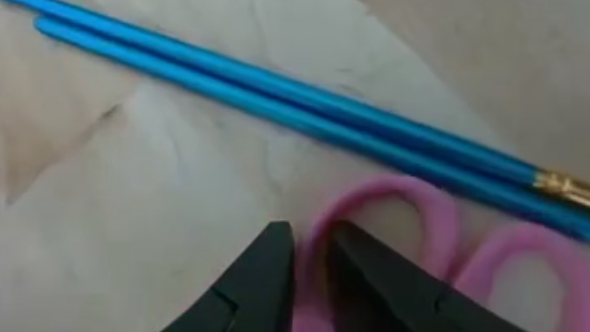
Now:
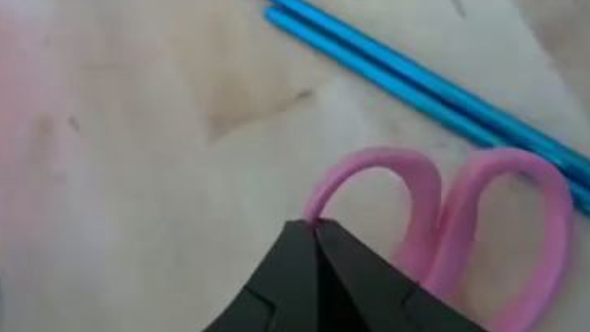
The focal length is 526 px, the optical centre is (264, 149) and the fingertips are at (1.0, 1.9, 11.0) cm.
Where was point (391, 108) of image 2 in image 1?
[212, 105]
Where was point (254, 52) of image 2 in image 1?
[33, 77]
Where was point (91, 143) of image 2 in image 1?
out of view
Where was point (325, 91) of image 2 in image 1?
[132, 103]
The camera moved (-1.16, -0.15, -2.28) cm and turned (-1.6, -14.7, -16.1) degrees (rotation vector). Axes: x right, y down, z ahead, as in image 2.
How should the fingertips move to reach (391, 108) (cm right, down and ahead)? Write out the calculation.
Match in image 1: (212, 105)
Lens distortion: small
Corrected for the turn = (212, 105) rotated by (1.6, 14.7, 16.1) degrees = (363, 96)
Parallax in x = 363 - 391 = -28 px
Pixels from centre = 363 - 264 = 99 px
Depth = (focal length * move right - pixels from centre * move ahead) / parallax = (526 * (-1.16) - 99 * (-2.28)) / (-28) = (-610.16 - (-225.72)) / (-28) = -384.44 / (-28) = 13.7 cm
Right of the camera = (x - centre x) * depth / focal length = (391 - 264) * 13.7 / 526 = 3.3 cm
Down from the camera = (y - centre y) * depth / focal length = (108 - 149) * 13.7 / 526 = -1.1 cm
From the fingertips = (right, down, depth) - fingertips = (3.3, -1.1, 13.7) - (1.0, 1.9, 11.0) = (2.3, -3.0, 2.7) cm
If I closed now, would that point be between the fingertips? no
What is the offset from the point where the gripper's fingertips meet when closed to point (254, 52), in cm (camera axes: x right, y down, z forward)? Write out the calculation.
Match in image 1: (33, 77)
Lens distortion: small
Corrected for the turn = (33, 77) rotated by (1.6, 14.7, 16.1) degrees = (207, 28)
Parallax in x = 207 - 254 = -47 px
Pixels from centre = 207 - 264 = -57 px
Depth = (focal length * move right - pixels from centre * move ahead) / parallax = (526 * (-1.16) - (-57) * (-2.28)) / (-47) = (-610.16 - 129.96) / (-47) = -740.12 / (-47) = 15.7 cm
Right of the camera = (x - centre x) * depth / focal length = (254 - 264) * 15.7 / 526 = -0.3 cm
Down from the camera = (y - centre y) * depth / focal length = (52 - 149) * 15.7 / 526 = -2.9 cm
From the fingertips = (right, down, depth) - fingertips = (-0.3, -2.9, 15.7) - (1.0, 1.9, 11.0) = (-1.3, -4.8, 4.7) cm
If I closed now, would that point be between the fingertips? no
